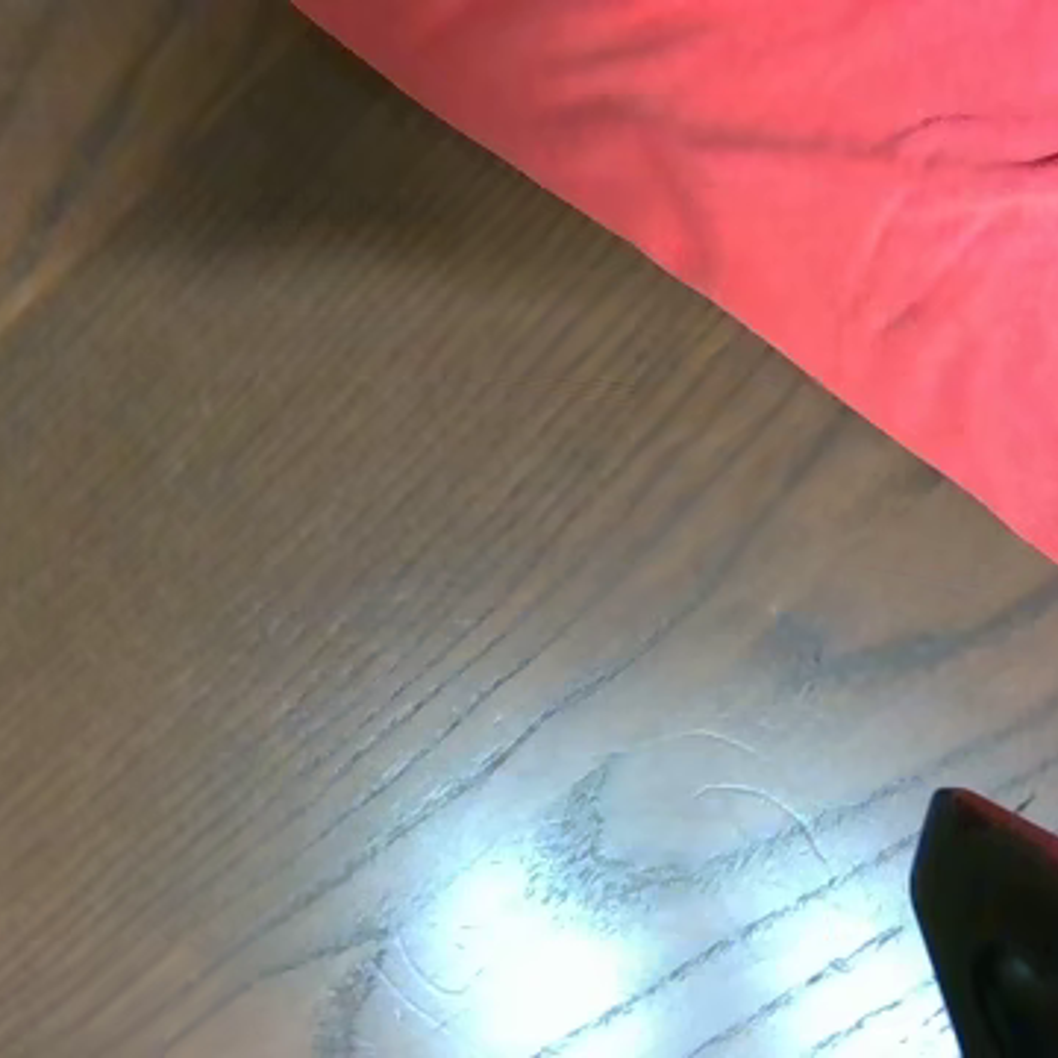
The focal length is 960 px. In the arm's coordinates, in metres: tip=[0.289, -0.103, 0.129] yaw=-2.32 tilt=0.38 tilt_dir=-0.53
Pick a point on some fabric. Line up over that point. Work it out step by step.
Fabric: at (1024, 204)
Where the gripper would land: (490, 635)
Offset right in the picture ≈ 0.119 m
Offset up in the picture ≈ 0.100 m
Picture right, in the arm's axes = (cos(yaw), sin(yaw)) = (cos(-2.32), sin(-2.32)) = (-0.681, -0.732)
Picture up, in the arm's axes = (-sin(yaw), cos(yaw)) = (0.732, -0.681)
Move = offset right * picture right + offset up * picture up = 0.119 * (-0.681, -0.732) + 0.100 * (0.732, -0.681) = (-0.008, -0.155) m
Goal = tip + move = (0.289, -0.103) + (-0.008, -0.155) = (0.281, -0.258) m
Length of the move = sqrt((-0.008)^2 + (-0.155)^2) = 0.155 m
Lined up before moving (within 0.02 m)? 0.155 >= 0.02, so no
